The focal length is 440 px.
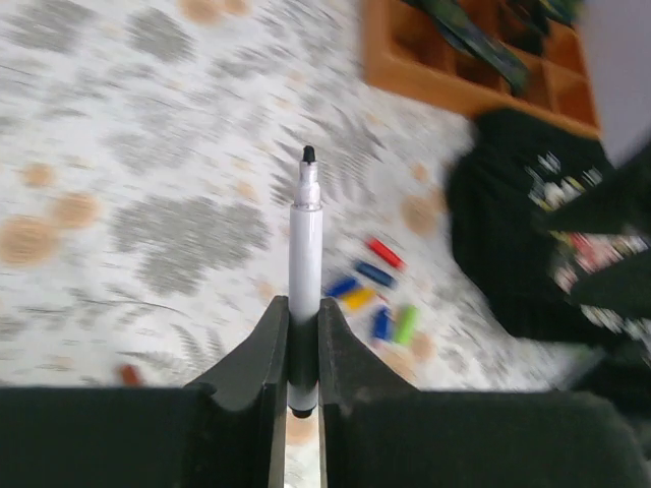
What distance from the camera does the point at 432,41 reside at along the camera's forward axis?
1.755ft

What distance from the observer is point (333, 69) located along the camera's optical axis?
495 mm

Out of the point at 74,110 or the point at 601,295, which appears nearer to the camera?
the point at 601,295

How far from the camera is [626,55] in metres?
0.650

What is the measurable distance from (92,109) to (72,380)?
0.222 metres

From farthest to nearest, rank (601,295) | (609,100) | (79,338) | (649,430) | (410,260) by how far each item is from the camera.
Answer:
1. (609,100)
2. (649,430)
3. (410,260)
4. (79,338)
5. (601,295)

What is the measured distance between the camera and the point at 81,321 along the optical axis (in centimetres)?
31.4

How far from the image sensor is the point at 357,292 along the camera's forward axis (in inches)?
16.16

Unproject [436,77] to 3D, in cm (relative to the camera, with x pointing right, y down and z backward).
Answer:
(12.5, -18.8, -49.7)

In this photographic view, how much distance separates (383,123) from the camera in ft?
1.652

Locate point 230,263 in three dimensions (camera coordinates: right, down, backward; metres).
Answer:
(-0.082, 0.017, -0.376)

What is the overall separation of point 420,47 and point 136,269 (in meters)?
0.433

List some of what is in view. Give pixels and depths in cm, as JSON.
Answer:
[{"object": "caps", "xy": [357, 297], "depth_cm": 40.7}]

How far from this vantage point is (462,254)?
480 millimetres

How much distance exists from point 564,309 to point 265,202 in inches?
13.80

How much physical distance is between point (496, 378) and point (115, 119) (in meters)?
0.448

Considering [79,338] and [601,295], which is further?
[79,338]

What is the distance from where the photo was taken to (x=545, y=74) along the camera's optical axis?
590mm
